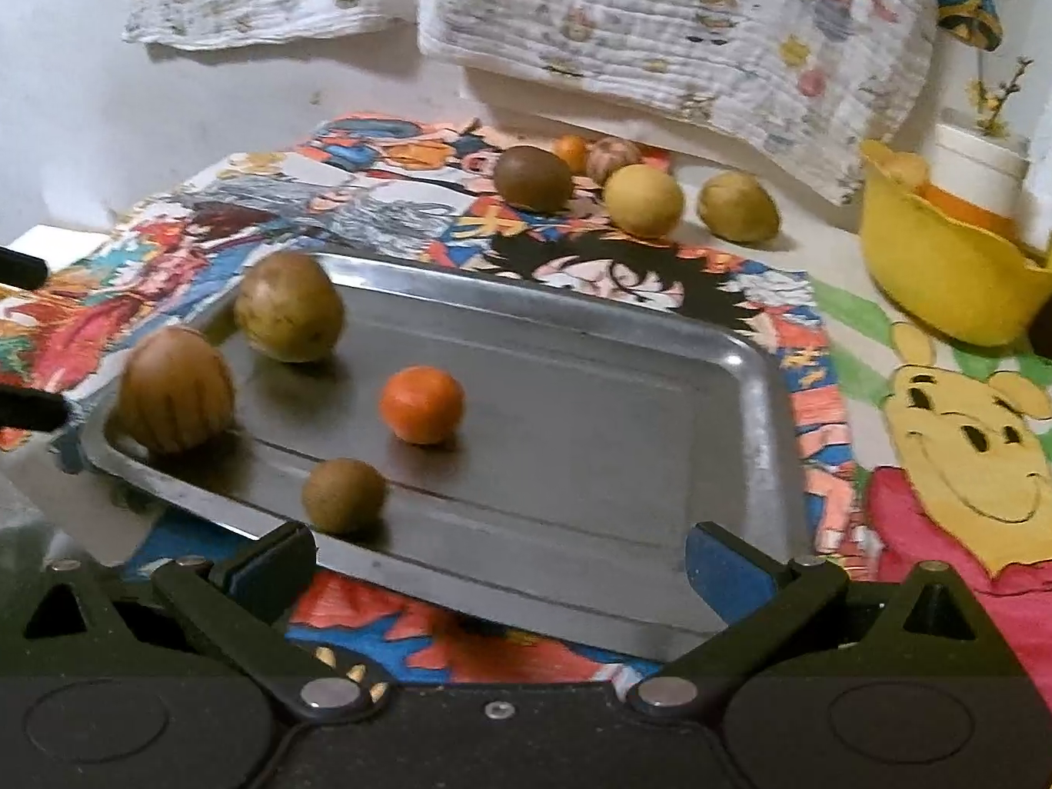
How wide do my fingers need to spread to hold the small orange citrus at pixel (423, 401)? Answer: Around 1.3 inches across.
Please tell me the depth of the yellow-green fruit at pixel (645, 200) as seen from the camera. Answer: Maybe 15.2 inches.
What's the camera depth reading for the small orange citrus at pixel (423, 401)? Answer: Around 8.8 inches.
